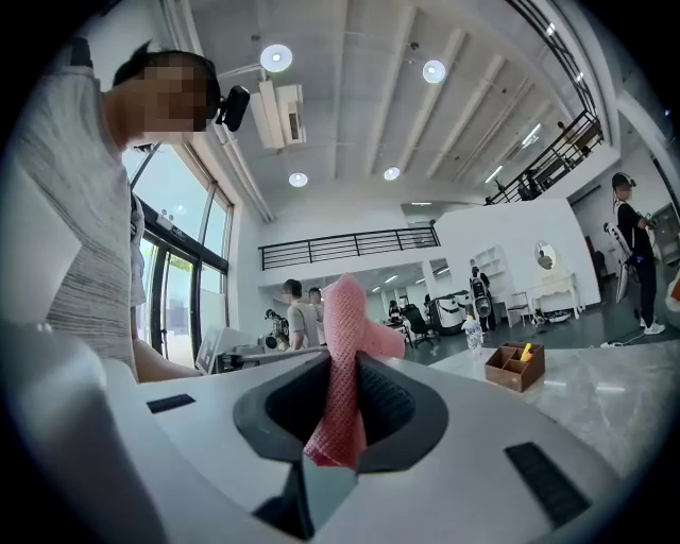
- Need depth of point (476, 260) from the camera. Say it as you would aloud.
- Three hundred fifty-seven centimetres.
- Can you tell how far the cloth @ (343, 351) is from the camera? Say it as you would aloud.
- Ten centimetres.
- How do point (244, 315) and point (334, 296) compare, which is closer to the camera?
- Point (334, 296).
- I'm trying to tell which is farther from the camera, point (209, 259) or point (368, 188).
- Point (368, 188).
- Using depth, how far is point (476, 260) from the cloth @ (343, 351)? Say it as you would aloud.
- Five hundred centimetres.
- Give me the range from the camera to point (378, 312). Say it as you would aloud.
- Five hundred forty centimetres.
